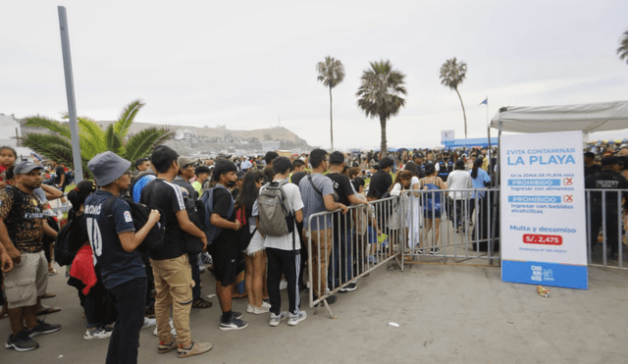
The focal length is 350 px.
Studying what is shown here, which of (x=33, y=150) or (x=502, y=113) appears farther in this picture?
(x=33, y=150)

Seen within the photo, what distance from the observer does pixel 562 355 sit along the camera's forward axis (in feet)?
10.4

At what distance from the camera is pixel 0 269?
362 cm

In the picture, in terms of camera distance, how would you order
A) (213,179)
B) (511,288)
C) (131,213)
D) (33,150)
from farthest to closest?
(33,150), (511,288), (213,179), (131,213)

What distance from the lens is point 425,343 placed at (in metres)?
3.46

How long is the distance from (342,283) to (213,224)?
2.12 meters

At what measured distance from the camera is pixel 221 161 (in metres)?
3.96

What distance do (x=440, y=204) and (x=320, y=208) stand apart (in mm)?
2586

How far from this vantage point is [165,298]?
3471 mm

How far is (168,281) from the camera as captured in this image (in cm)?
328

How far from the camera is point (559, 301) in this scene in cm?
437

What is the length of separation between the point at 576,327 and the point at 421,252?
115 inches

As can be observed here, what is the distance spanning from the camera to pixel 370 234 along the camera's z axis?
585 centimetres

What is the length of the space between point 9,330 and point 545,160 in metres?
7.22

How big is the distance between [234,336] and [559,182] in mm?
4632

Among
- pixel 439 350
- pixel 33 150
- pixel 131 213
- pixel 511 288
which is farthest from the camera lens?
pixel 33 150

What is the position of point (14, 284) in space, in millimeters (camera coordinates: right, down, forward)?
(-3131, 1066, 3676)

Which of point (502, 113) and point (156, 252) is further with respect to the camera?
point (502, 113)

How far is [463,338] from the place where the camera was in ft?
11.6

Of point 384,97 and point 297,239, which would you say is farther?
point 384,97

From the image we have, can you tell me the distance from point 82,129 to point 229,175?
816 centimetres

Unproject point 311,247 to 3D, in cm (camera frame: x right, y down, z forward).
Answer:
(-3, 80, 430)

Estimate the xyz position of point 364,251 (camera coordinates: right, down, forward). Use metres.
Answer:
(0.79, 1.08, 5.48)
